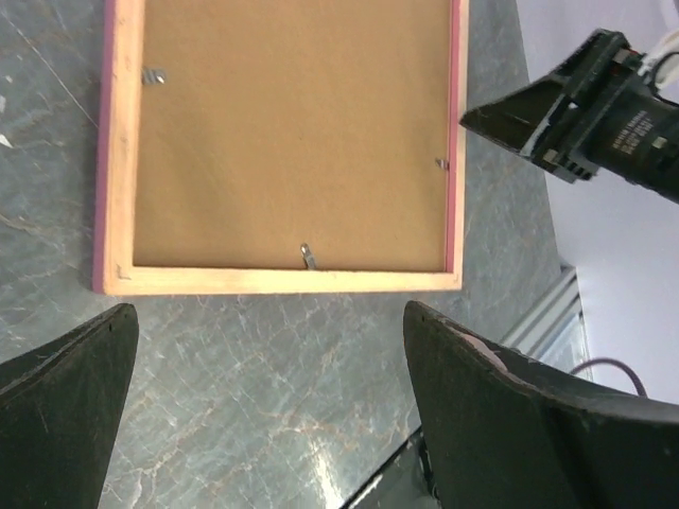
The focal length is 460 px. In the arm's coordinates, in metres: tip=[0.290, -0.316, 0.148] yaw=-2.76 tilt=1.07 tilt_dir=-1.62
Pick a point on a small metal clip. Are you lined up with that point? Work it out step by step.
Small metal clip: pixel (306, 249)
Going straight down, the gripper lands at: (124, 297)
Error right in the picture ≈ 0.134 m
Error up in the picture ≈ 0.030 m
Picture right, in the arm's axes = (cos(yaw), sin(yaw)) = (cos(-2.76), sin(-2.76)) = (-0.928, -0.372)
Picture up, in the arm's axes = (-sin(yaw), cos(yaw)) = (0.372, -0.928)
Move = error right · picture right + error up · picture up = 0.134 · (-0.928, -0.372) + 0.030 · (0.372, -0.928) = (-0.113, -0.078) m
Goal = tip + move = (0.290, -0.316) + (-0.113, -0.078) = (0.177, -0.394) m
Length of the move = √((-0.113)² + (-0.078)²) = 0.137 m
Lined up (within 0.02 m)? 0.137 ≥ 0.02, so no
